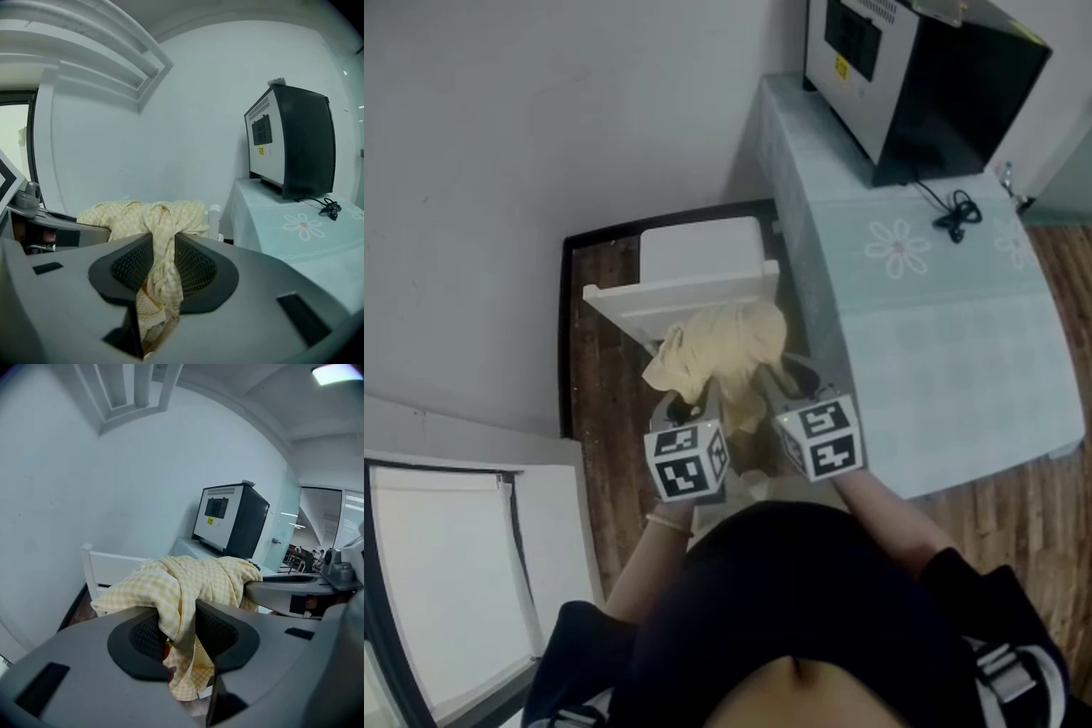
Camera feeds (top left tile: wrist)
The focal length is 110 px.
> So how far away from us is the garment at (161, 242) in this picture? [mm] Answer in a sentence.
The garment at (161, 242) appears at a camera distance of 98mm.
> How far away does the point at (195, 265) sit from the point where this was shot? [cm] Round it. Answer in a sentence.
The point at (195, 265) sits 7cm from the camera.
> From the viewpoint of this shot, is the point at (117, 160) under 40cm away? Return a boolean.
False
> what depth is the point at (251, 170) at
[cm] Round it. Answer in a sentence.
The depth of the point at (251, 170) is 73cm.
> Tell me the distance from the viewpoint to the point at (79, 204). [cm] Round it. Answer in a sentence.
The point at (79, 204) is at a depth of 53cm.
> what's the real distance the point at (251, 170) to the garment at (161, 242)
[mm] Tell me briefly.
Straight-line distance, the point at (251, 170) to the garment at (161, 242): 833mm.
